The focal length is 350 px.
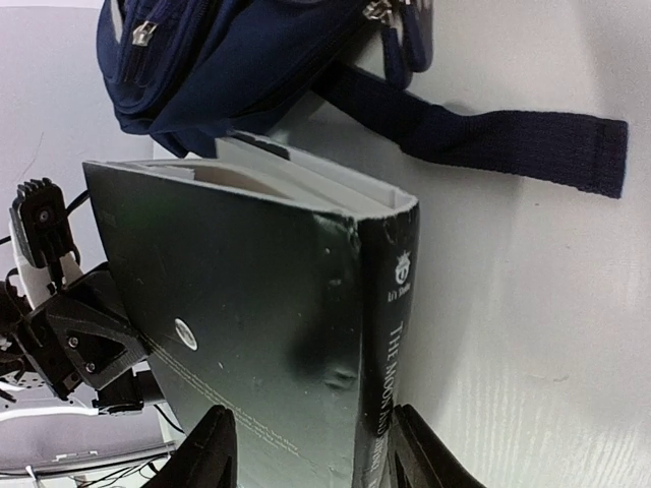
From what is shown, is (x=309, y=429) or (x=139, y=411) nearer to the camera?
(x=309, y=429)

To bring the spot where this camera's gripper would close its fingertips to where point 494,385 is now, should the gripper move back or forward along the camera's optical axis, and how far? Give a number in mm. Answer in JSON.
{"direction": "forward", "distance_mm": 23}

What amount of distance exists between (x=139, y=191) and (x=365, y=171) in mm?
106

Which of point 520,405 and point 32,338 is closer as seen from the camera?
point 520,405

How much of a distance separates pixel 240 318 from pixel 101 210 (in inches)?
3.90

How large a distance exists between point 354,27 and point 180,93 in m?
0.092

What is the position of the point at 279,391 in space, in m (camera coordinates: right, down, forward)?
(-0.012, 0.044, 0.097)

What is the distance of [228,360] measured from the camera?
0.109 meters

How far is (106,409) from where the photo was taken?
0.443 meters

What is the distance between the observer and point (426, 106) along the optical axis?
0.133m

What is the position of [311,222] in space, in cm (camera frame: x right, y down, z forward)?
(-0.1, -0.4, 6.5)

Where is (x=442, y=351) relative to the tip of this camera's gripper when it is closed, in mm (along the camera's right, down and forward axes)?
(50, -6, 43)

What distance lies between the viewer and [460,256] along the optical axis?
130 mm

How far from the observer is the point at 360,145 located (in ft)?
0.563

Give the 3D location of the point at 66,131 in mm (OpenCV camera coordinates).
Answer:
(-528, -238, 580)

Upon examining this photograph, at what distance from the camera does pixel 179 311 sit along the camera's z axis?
4.69 inches

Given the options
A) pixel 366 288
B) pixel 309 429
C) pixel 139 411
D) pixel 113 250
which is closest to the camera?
pixel 366 288

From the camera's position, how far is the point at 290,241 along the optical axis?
0.070 m

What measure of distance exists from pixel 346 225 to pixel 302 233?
10 mm

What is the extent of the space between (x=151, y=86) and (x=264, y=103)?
73 mm

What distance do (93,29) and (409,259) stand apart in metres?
0.897

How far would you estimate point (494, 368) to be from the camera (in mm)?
117

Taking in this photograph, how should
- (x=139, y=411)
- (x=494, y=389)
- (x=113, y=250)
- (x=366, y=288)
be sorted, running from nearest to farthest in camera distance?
(x=366, y=288)
(x=494, y=389)
(x=113, y=250)
(x=139, y=411)

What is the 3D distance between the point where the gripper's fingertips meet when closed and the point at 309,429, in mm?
7

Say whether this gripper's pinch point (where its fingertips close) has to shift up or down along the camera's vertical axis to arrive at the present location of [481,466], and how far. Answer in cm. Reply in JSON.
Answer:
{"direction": "down", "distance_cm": 4.4}

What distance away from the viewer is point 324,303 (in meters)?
0.071

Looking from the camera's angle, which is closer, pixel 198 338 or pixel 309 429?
pixel 309 429
